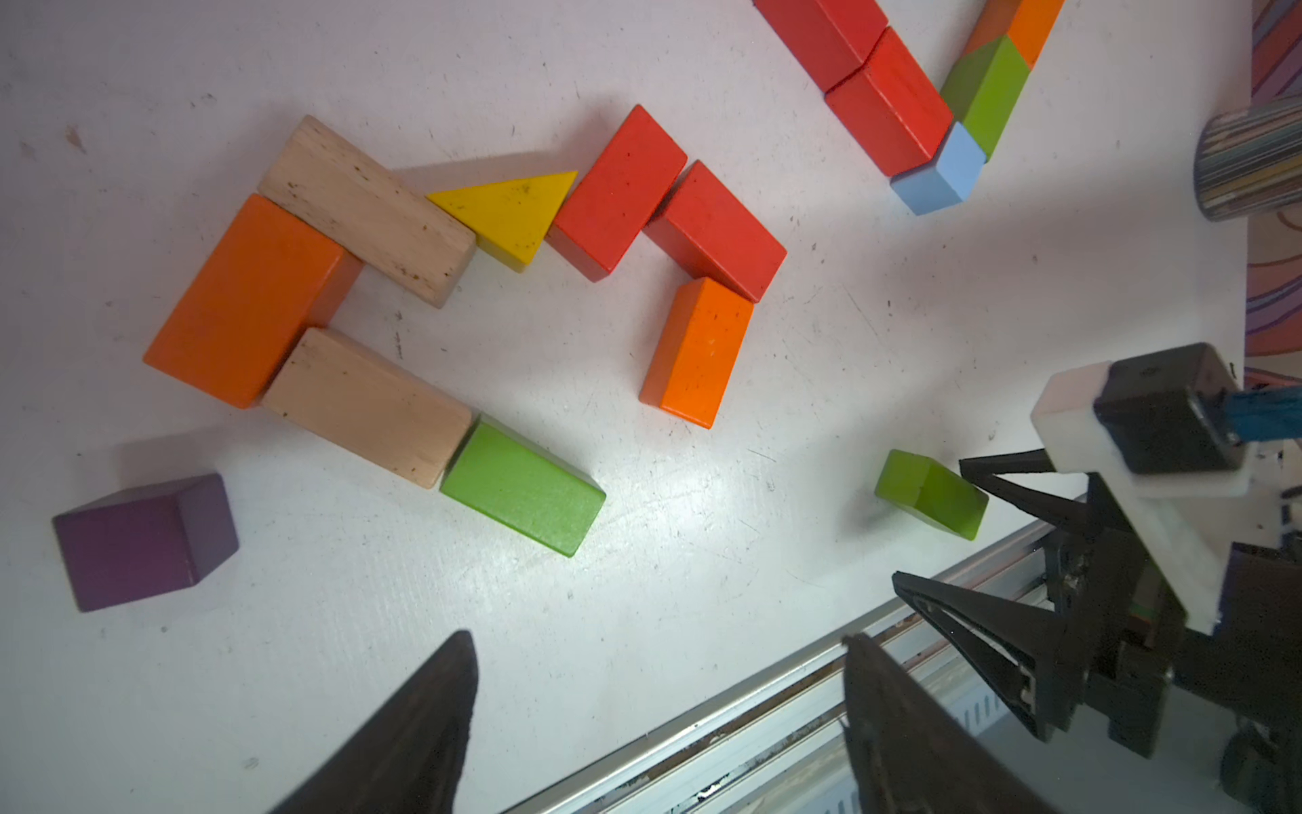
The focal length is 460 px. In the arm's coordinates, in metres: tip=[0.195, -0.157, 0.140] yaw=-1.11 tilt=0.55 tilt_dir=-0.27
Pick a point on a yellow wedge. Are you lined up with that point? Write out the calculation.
Yellow wedge: pixel (511, 214)
Going straight down, the gripper lands at: (560, 513)
Offset right in the picture ≈ -0.018 m
Offset up in the picture ≈ 0.110 m
Picture right, in the arm's axes = (cos(yaw), sin(yaw)) = (cos(-1.11), sin(-1.11)) = (0.445, -0.896)
Picture up, in the arm's axes = (-sin(yaw), cos(yaw)) = (0.896, 0.445)
Move = offset right × picture right + offset up × picture up = -0.018 × (0.445, -0.896) + 0.110 × (0.896, 0.445) = (0.091, 0.065) m
New position = tip + move = (0.195, -0.157) + (0.091, 0.065) = (0.286, -0.092) m
Length of the move = √(0.091² + 0.065²) = 0.112 m
Lined up (within 0.02 m)? 0.112 ≥ 0.02, so no
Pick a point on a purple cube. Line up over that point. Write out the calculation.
Purple cube: pixel (140, 540)
Going straight down, the gripper lands at: (560, 513)
Offset right in the picture ≈ -0.130 m
Offset up in the picture ≈ 0.008 m (as if seen from straight overhead; perspective puts the point's pixel below the landing spot)
Picture right, in the arm's axes = (cos(yaw), sin(yaw)) = (cos(-1.11), sin(-1.11)) = (0.445, -0.896)
Picture up, in the arm's axes = (-sin(yaw), cos(yaw)) = (0.896, 0.445)
Move = offset right × picture right + offset up × picture up = -0.130 × (0.445, -0.896) + 0.008 × (0.896, 0.445) = (-0.051, 0.120) m
New position = tip + move = (0.195, -0.157) + (-0.051, 0.120) = (0.144, -0.037) m
Length of the move = √((-0.051)² + 0.120²) = 0.130 m
Already lined up (within 0.02 m)? 0.130 ≥ 0.02, so no
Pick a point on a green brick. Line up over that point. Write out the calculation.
Green brick: pixel (524, 485)
Going straight down, the gripper lands at: (560, 513)
Offset right in the picture ≈ -0.015 m
Offset up in the picture ≈ 0.013 m
Picture right, in the arm's axes = (cos(yaw), sin(yaw)) = (cos(-1.11), sin(-1.11)) = (0.445, -0.896)
Picture up, in the arm's axes = (-sin(yaw), cos(yaw)) = (0.896, 0.445)
Move = offset right × picture right + offset up × picture up = -0.015 × (0.445, -0.896) + 0.013 × (0.896, 0.445) = (0.005, 0.019) m
New position = tip + move = (0.195, -0.157) + (0.005, 0.019) = (0.200, -0.138) m
Length of the move = √(0.005² + 0.019²) = 0.01965 m
Already lined up (within 0.02 m)? 0.01965 < 0.02, so yes
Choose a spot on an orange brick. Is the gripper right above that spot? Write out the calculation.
Orange brick: pixel (696, 352)
Going straight down, the gripper lands at: (560, 513)
Offset right in the picture ≈ 0.062 m
Offset up in the picture ≈ 0.063 m
Picture right, in the arm's axes = (cos(yaw), sin(yaw)) = (cos(-1.11), sin(-1.11)) = (0.445, -0.896)
Picture up, in the arm's axes = (-sin(yaw), cos(yaw)) = (0.896, 0.445)
Move = offset right × picture right + offset up × picture up = 0.062 × (0.445, -0.896) + 0.063 × (0.896, 0.445) = (0.084, -0.028) m
New position = tip + move = (0.195, -0.157) + (0.084, -0.028) = (0.279, -0.185) m
Length of the move = √(0.084² + (-0.028)²) = 0.089 m
Lined up (within 0.02 m)? 0.089 ≥ 0.02, so no
